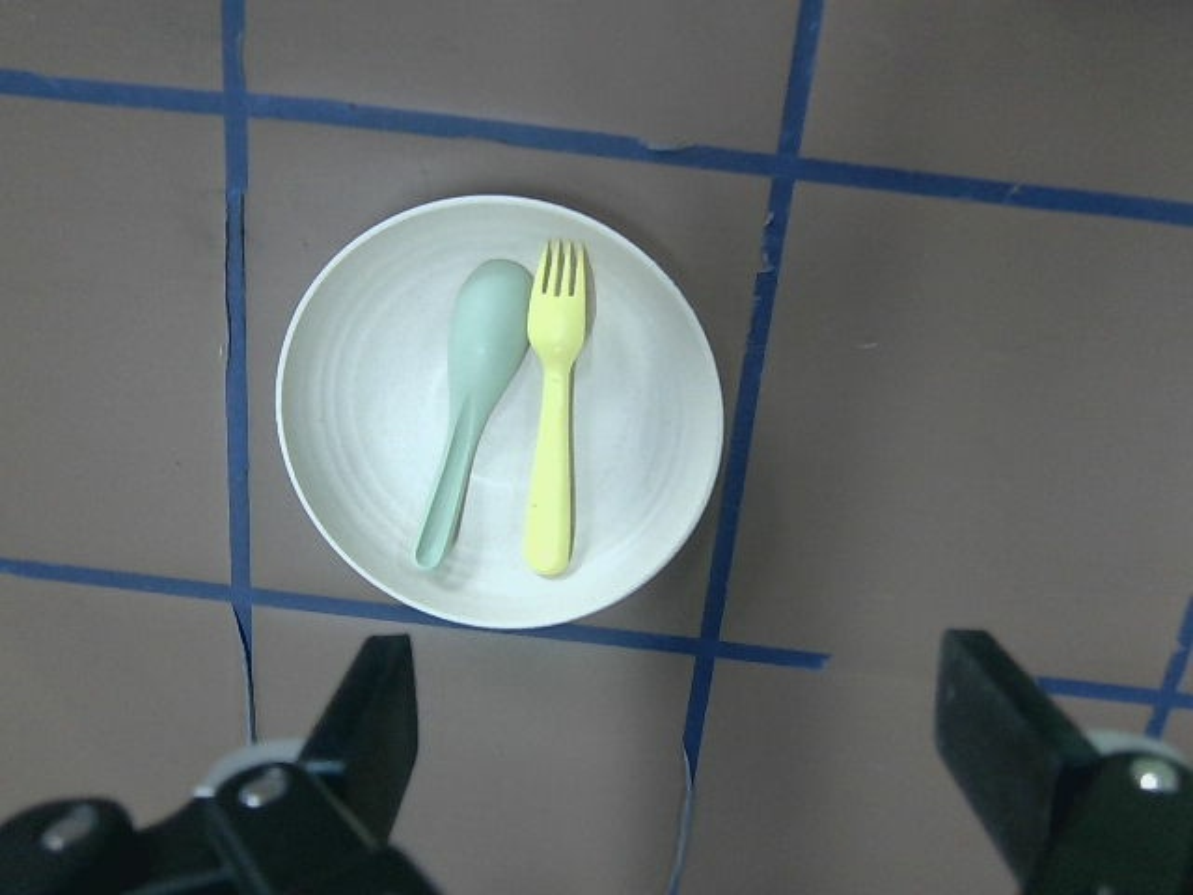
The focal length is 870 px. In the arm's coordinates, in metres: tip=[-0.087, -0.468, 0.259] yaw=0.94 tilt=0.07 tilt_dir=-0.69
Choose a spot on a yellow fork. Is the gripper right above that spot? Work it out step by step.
Yellow fork: at (556, 317)
Where the gripper would land: (650, 374)
Offset right in the picture ~ -0.040 m
Offset up in the picture ~ 0.030 m
Picture right, in the arm's axes = (cos(yaw), sin(yaw)) = (cos(0.94), sin(0.94)) = (0.590, 0.808)
Picture up, in the arm's axes = (-sin(yaw), cos(yaw)) = (-0.808, 0.590)
Move = offset right * picture right + offset up * picture up = -0.040 * (0.590, 0.808) + 0.030 * (-0.808, 0.590) = (-0.048, -0.015) m
Goal = tip + move = (-0.087, -0.468) + (-0.048, -0.015) = (-0.135, -0.483) m
Length of the move = sqrt((-0.048)**2 + (-0.015)**2) = 0.050 m
Lined up (within 0.02 m)? 0.050 >= 0.02, so no
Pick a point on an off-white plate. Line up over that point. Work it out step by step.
Off-white plate: at (362, 368)
Where the gripper would land: (650, 374)
Offset right in the picture ~ -0.133 m
Offset up in the picture ~ 0.006 m
Picture right, in the arm's axes = (cos(yaw), sin(yaw)) = (cos(0.94), sin(0.94)) = (0.590, 0.808)
Picture up, in the arm's axes = (-sin(yaw), cos(yaw)) = (-0.808, 0.590)
Move = offset right * picture right + offset up * picture up = -0.133 * (0.590, 0.808) + 0.006 * (-0.808, 0.590) = (-0.083, -0.104) m
Goal = tip + move = (-0.087, -0.468) + (-0.083, -0.104) = (-0.170, -0.572) m
Length of the move = sqrt((-0.083)**2 + (-0.104)**2) = 0.133 m
Lined up already (within 0.02 m)? 0.133 >= 0.02, so no
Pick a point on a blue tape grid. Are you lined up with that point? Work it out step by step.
Blue tape grid: at (243, 107)
Where the gripper would land: (650, 374)
Offset right in the picture ~ -0.174 m
Offset up in the picture ~ 0.121 m
Picture right, in the arm's axes = (cos(yaw), sin(yaw)) = (cos(0.94), sin(0.94)) = (0.590, 0.808)
Picture up, in the arm's axes = (-sin(yaw), cos(yaw)) = (-0.808, 0.590)
Move = offset right * picture right + offset up * picture up = -0.174 * (0.590, 0.808) + 0.121 * (-0.808, 0.590) = (-0.200, -0.069) m
Goal = tip + move = (-0.087, -0.468) + (-0.200, -0.069) = (-0.287, -0.537) m
Length of the move = sqrt((-0.200)**2 + (-0.069)**2) = 0.212 m
Lined up (within 0.02 m)? 0.212 >= 0.02, so no
